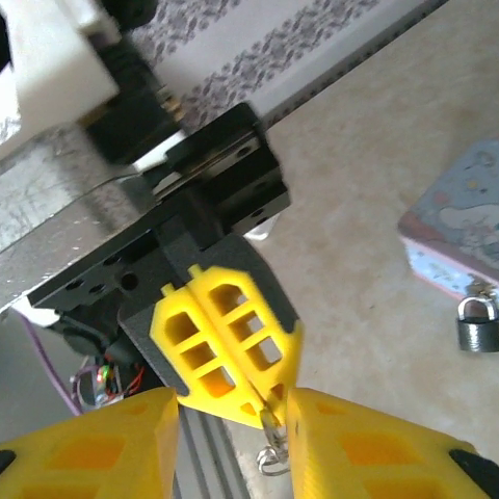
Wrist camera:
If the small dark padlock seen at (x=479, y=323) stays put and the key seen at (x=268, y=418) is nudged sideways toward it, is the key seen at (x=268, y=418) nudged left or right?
right
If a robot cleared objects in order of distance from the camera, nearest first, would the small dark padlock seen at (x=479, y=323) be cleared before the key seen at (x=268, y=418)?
no
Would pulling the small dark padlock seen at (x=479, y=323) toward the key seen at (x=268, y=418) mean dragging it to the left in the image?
yes
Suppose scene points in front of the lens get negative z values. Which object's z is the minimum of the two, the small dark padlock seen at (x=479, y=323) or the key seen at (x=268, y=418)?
the small dark padlock
